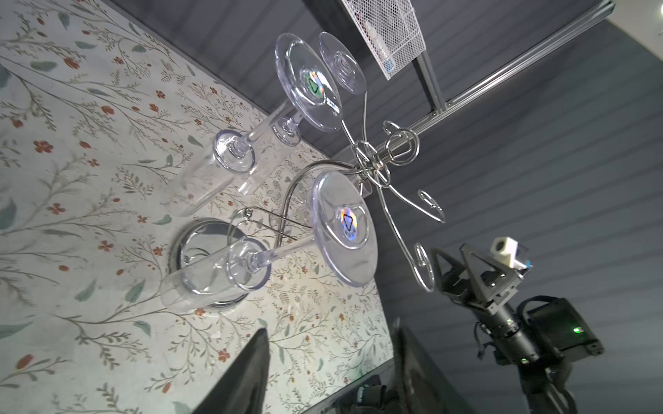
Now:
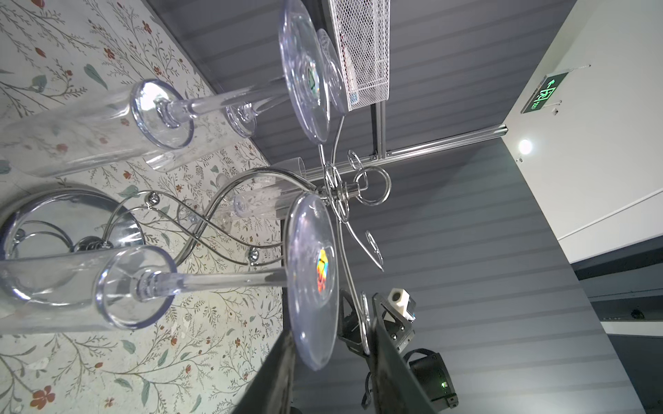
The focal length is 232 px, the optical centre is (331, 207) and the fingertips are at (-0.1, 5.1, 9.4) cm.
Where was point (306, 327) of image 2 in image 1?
[338, 263]
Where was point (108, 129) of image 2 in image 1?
[211, 174]
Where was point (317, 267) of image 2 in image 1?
[343, 221]
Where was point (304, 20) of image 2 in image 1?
[295, 43]
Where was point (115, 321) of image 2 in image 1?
[242, 287]
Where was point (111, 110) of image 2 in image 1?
[207, 160]
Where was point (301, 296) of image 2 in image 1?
[330, 244]
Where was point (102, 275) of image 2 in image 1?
[227, 263]
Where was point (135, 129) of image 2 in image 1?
[223, 168]
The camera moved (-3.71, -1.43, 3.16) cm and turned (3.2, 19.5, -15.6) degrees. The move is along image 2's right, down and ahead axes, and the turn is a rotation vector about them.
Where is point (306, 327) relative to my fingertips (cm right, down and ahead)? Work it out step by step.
In image 1: (338, 263)
Lens distortion: small
With the camera's turn undone = (338, 263) rotated by (-3.2, -19.5, 15.6) degrees = (238, 269)
Parallax in x = 238 - 306 = -68 px
Pixels from centre = 238 - 331 = -93 px
Depth = (focal length * move right - pixels from centre * move ahead) / parallax = (232 * (-3.71) - (-93) * 3.16) / (-68) = (-860.72 - (-293.88)) / (-68) = -566.84 / (-68) = 8.3 cm
Right of the camera ~ -0.9 cm
Down from the camera ~ 4.0 cm
From the fingertips = (right, down, depth) - fingertips = (-0.9, 4.0, 8.3) - (-0.1, 5.1, 9.4) = (-0.8, -1.1, -1.1) cm
Would closing now pinch that exact spot? maybe
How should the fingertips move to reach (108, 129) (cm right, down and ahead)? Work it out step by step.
In image 1: (211, 174)
Lens distortion: small
With the camera's turn undone = (211, 174) rotated by (-3.2, -19.5, 15.6) degrees = (105, 128)
Parallax in x = 105 - 108 = -3 px, too small to triangulate
Depth by eye ~ 15.7 cm
Right of the camera ~ -15.1 cm
Down from the camera ~ -4.9 cm
From the fingertips = (right, down, depth) - fingertips = (-15.1, -4.9, 15.7) - (-0.1, 5.1, 9.4) = (-15.0, -10.0, 6.3) cm
Would closing now pinch that exact spot? no
